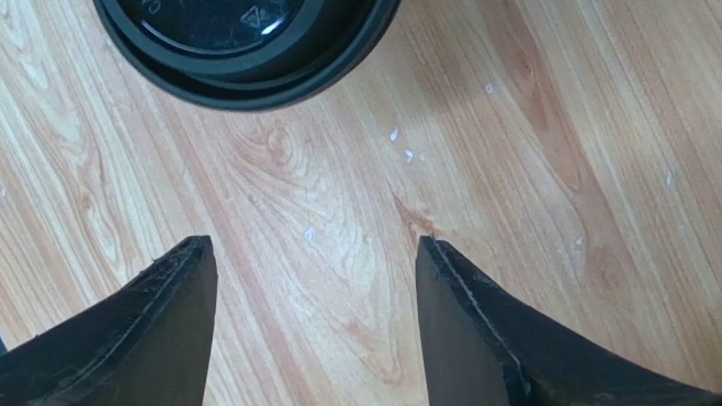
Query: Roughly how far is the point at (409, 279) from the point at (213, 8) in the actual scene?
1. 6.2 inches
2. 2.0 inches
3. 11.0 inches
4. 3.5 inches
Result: 1
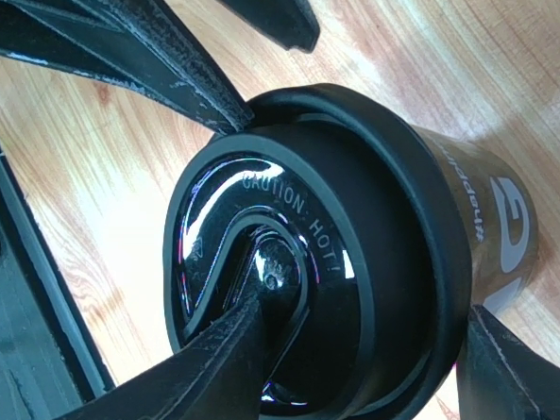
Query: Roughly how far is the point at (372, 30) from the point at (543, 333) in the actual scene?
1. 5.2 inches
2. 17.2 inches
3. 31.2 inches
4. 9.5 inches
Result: 1
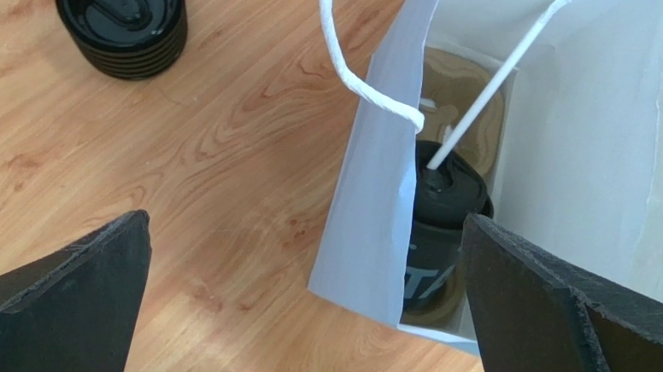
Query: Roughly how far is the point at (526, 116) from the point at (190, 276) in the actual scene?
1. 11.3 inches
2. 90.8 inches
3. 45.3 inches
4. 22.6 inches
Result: 1
